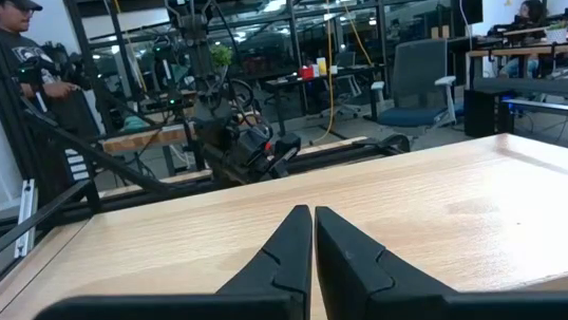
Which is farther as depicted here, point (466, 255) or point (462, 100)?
point (462, 100)

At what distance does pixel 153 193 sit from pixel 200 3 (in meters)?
0.394

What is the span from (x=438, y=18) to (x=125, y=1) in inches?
160.63

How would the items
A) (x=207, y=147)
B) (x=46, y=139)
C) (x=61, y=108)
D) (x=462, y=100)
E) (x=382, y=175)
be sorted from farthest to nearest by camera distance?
(x=462, y=100) > (x=61, y=108) > (x=46, y=139) > (x=207, y=147) > (x=382, y=175)

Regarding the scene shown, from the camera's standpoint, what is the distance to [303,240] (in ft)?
0.259

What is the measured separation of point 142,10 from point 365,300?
5339mm

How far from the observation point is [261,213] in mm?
252

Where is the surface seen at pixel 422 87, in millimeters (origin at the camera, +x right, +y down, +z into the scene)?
(1263, -663, 3113)

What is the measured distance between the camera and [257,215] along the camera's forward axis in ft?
0.818

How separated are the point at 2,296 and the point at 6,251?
0.179 metres

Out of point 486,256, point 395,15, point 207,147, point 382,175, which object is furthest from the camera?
point 395,15

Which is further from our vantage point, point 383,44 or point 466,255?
point 383,44

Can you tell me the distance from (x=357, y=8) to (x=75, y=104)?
3.620 metres

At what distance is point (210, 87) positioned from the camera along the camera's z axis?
1.970ft

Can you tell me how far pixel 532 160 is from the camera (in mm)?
268

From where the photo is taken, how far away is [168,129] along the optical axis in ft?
5.668

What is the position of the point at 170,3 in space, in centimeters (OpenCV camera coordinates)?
(-20.8, -28.6, 63.0)

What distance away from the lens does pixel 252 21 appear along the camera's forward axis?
4399 millimetres

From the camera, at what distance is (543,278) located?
145 millimetres

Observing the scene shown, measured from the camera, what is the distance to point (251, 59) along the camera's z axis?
4.500m

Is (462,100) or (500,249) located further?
(462,100)

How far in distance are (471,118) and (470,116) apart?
2.4cm

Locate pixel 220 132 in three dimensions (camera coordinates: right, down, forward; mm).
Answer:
(-106, -45, 571)
